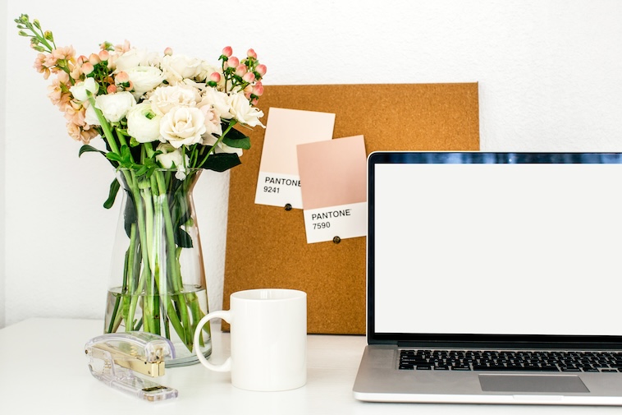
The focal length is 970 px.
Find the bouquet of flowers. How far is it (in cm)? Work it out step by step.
Position in the image: (153, 154)
Opposite edges: (138, 48), (189, 349)
Size in the image = √((189 − 138)² + (349 − 48)²) = 305 px
Physical size ≈ 36.4 cm
Distance from the camera = focal length × physical size / size in the image = 970 × 36.4 / 305 = 115.8 cm
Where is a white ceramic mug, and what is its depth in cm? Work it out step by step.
Position in the image: (264, 339)
Opposite edges: (260, 389), (267, 288)
Size in the image = √((267 − 260)² + (389 − 288)²) = 101 px
Physical size ≈ 11.1 cm
Distance from the camera = focal length × physical size / size in the image = 970 × 11.1 / 101 = 106.6 cm
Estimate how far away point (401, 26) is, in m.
1.375
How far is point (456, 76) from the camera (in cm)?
136.7
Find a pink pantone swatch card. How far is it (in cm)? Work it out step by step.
Position in the image: (334, 188)
Opposite edges: (331, 240), (335, 139)
Size in the image = √((335 − 331)² + (240 − 139)²) = 101 px
Physical size ≈ 14.0 cm
Distance from the camera = focal length × physical size / size in the image = 970 × 14.0 / 101 = 134.5 cm
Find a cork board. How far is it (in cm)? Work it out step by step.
Position in the image: (284, 231)
Opposite edges: (225, 329), (422, 85)
Size in the image = √((422 − 225)² + (329 − 85)²) = 314 px
Physical size ≈ 43.7 cm
Distance from the camera = focal length × physical size / size in the image = 970 × 43.7 / 314 = 135.0 cm
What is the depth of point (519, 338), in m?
1.167
